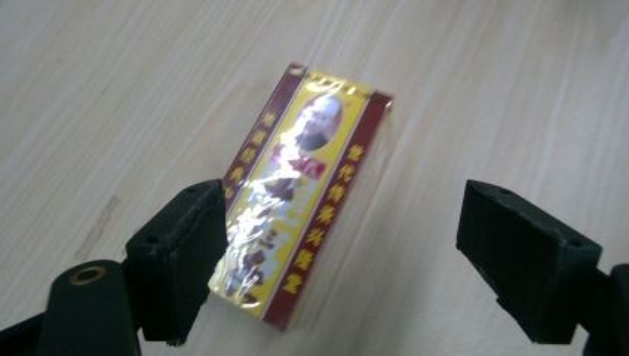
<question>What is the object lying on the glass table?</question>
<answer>The surface looks like wood, not glass; a small packaged item lies on it.</answer>
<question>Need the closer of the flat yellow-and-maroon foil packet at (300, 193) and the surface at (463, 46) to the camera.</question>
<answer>The flat yellow-and-maroon foil packet at (300, 193) is closer to the camera.</answer>
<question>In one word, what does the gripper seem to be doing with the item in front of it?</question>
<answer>Grasping</answer>
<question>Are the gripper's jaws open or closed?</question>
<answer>The gripper's jaws are open.</answer>
